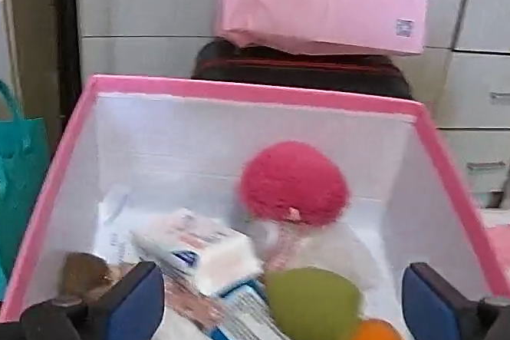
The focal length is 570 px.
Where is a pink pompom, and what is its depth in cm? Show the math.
Position in the image: (290, 180)
Opposite edges: (241, 175), (347, 188)
Size in the image = √((347 − 241)² + (188 − 175)²) = 107 px
True size ≈ 6.3 cm
Distance from the camera = focal length × true size / size in the image = 570 × 6.3 / 107 = 33.6 cm
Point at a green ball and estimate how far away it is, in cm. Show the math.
Position in the image: (315, 305)
Opposite edges: (264, 283), (356, 329)
Size in the image = √((356 − 264)² + (329 − 283)²) = 103 px
True size ≈ 5.2 cm
Distance from the camera = focal length × true size / size in the image = 570 × 5.2 / 103 = 28.8 cm
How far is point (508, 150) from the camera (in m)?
1.268
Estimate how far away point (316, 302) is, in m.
0.272
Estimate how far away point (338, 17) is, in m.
0.847
